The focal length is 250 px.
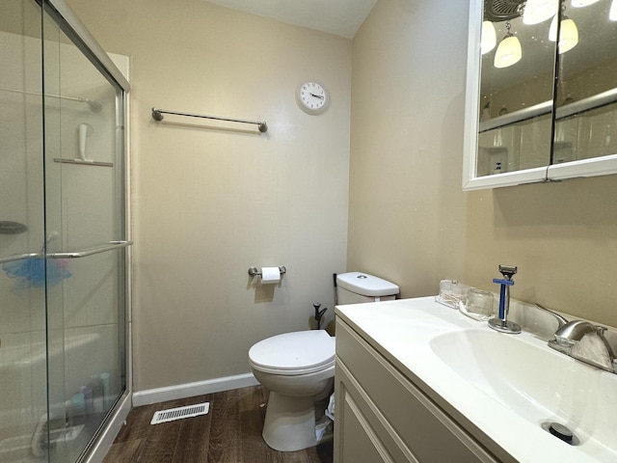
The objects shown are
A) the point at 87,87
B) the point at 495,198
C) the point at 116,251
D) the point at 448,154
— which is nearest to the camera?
the point at 495,198

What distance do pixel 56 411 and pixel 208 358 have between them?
712 mm

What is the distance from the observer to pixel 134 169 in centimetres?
146

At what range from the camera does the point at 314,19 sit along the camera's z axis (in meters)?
1.63

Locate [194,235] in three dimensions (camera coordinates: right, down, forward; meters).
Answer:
(-0.71, 0.03, 1.57)

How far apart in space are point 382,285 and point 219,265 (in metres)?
1.01

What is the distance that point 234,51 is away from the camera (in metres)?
1.59

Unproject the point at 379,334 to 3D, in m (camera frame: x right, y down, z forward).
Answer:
(0.19, 0.27, 0.66)

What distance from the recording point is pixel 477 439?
0.37 meters

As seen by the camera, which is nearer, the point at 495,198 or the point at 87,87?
the point at 495,198

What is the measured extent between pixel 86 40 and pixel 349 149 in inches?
58.3

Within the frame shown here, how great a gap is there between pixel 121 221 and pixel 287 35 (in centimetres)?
158

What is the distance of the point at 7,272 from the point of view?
0.95m

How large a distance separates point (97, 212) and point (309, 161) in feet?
4.11

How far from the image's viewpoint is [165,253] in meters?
1.53

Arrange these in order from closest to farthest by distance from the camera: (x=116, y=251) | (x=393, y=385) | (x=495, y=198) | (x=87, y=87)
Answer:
(x=393, y=385) → (x=495, y=198) → (x=87, y=87) → (x=116, y=251)

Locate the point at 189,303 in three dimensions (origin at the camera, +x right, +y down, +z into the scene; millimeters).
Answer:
(-748, 451, 1577)

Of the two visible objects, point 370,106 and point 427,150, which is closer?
point 427,150

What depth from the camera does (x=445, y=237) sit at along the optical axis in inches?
40.4

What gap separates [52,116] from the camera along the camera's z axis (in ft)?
3.41

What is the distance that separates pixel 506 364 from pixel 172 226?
1.65 meters

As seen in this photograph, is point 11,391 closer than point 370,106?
Yes

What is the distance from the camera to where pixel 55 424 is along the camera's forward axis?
3.34 feet
